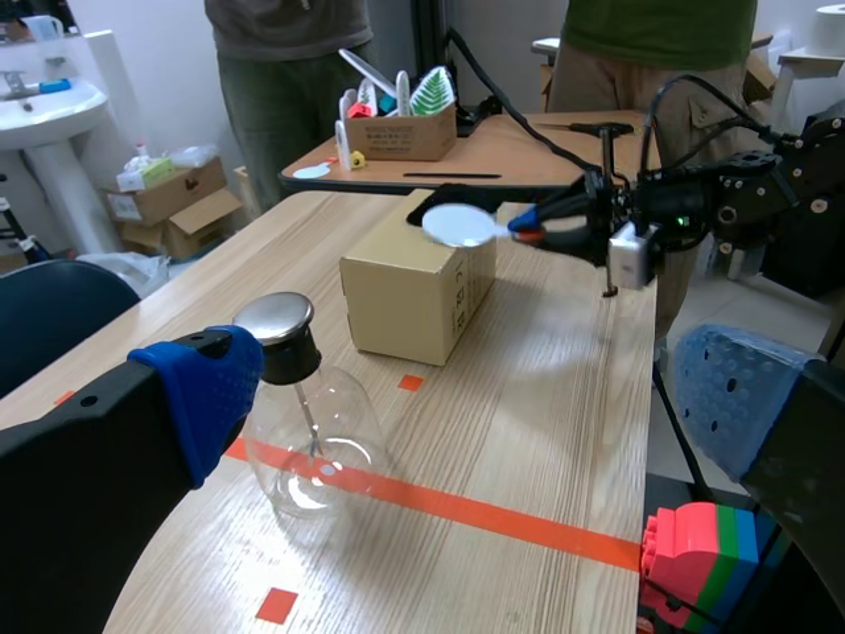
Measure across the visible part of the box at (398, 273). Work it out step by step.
Real span ≈ 13.9 cm
Edge pixels: (353, 246), (470, 316)
Apparent span = √((470 − 353)² + (316 − 246)²) = 136 px
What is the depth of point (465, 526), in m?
0.357
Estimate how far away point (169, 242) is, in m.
2.174
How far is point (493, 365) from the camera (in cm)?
49.2
